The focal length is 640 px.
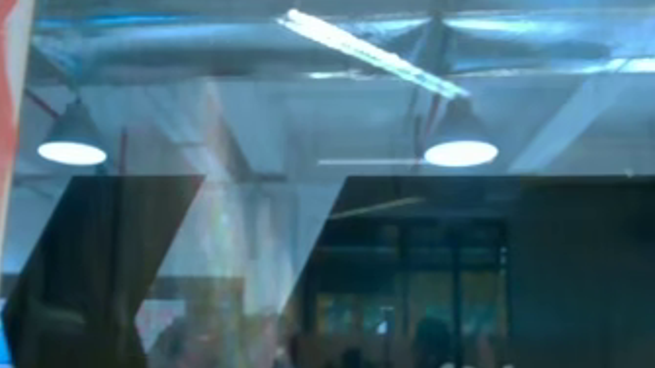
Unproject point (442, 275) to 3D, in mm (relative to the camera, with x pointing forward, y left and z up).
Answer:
(921, -163, -131)

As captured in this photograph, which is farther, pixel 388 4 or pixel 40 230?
pixel 388 4

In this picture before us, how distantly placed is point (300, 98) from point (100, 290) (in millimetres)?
415

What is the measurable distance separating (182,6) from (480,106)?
494mm

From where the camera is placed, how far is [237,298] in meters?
0.909

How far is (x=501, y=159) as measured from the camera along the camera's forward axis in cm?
96.3

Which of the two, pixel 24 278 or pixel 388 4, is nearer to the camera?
pixel 24 278

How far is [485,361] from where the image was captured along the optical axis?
89.2 cm

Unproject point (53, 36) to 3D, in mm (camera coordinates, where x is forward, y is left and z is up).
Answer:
(1000, 443, 239)

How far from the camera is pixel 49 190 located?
0.934 m

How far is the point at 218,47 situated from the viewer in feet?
3.292

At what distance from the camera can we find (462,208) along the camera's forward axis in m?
0.946

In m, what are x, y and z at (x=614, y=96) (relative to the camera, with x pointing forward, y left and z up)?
(0.979, -0.424, 0.129)

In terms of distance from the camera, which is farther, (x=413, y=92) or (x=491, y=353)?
(x=413, y=92)

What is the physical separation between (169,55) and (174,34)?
38mm

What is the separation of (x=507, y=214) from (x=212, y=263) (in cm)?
43.6

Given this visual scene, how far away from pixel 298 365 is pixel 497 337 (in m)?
0.282

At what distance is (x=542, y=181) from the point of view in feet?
3.136

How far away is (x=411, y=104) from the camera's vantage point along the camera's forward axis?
0.982 m

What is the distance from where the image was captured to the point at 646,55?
0.987m

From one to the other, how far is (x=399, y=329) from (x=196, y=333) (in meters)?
0.290
